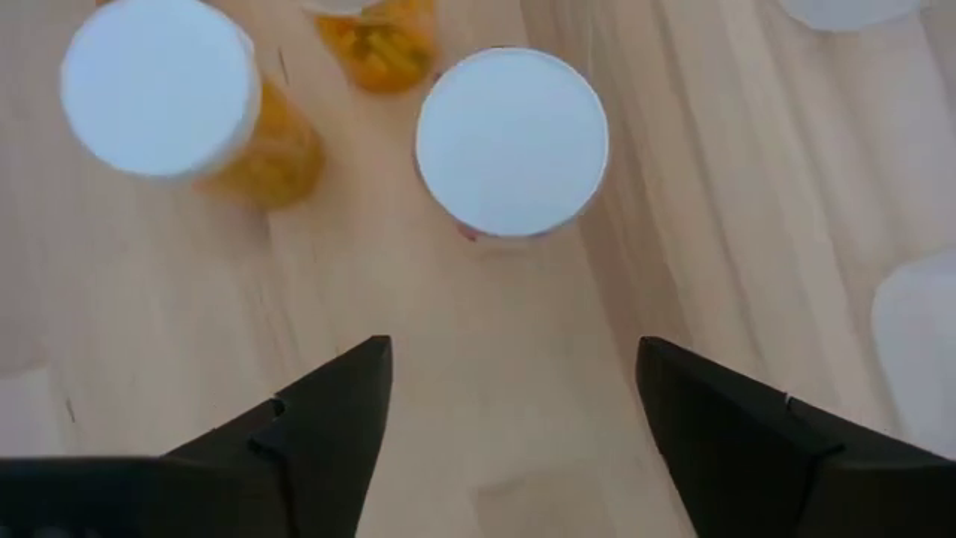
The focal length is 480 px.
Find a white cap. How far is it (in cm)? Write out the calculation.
Pixel: (510, 142)
Endpoints: (416, 142), (608, 142)
Apparent span = 608 - 416 = 192 px
True span ≈ 4.5 cm
Depth = focal length × true span / apparent span = 480 × 4.5 / 192 = 11.2 cm
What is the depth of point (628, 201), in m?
0.178
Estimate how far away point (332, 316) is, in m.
0.177
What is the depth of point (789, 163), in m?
0.178
